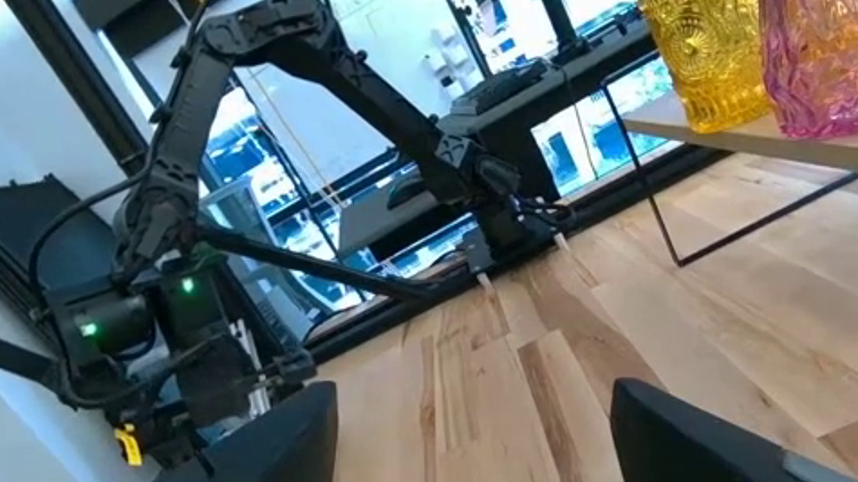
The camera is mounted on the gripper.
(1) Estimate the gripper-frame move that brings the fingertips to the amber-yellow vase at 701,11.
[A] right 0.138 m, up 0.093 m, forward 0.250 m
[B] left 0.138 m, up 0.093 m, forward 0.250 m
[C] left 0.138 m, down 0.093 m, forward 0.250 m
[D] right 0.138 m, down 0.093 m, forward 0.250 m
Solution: A
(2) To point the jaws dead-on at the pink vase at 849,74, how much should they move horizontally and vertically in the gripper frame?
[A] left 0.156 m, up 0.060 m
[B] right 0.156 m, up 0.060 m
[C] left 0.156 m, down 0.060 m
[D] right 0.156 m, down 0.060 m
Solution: B
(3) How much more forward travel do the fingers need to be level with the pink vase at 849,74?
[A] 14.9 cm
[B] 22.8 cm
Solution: A
